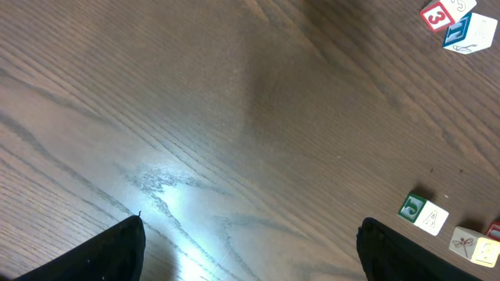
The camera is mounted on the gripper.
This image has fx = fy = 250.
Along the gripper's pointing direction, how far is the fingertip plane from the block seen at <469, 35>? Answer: around 21.1 centimeters
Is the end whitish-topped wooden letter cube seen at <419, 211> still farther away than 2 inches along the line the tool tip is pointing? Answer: yes
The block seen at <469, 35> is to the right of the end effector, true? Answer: yes
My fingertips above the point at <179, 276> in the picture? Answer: yes
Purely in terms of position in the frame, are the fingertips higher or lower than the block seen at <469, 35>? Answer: lower
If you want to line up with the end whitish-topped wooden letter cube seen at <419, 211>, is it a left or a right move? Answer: right
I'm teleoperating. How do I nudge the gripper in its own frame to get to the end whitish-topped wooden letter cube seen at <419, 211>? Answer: right: 18.1 centimeters, down: 11.6 centimeters, forward: 14.0 centimeters
